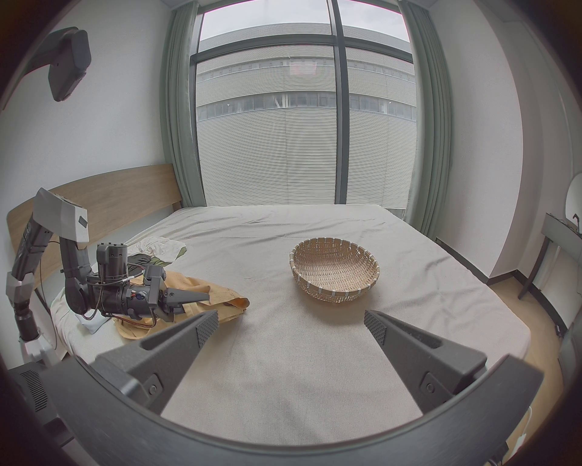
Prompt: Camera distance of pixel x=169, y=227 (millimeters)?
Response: Looks like 951 mm.

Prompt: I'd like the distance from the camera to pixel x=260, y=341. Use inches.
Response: I'd estimate 12.1 in.

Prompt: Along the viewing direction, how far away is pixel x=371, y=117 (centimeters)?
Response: I'd estimate 108.4 cm.

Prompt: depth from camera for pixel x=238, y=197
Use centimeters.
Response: 152.3 cm.

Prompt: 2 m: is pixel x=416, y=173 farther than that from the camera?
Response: No.

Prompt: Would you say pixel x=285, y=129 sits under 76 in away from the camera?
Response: Yes.

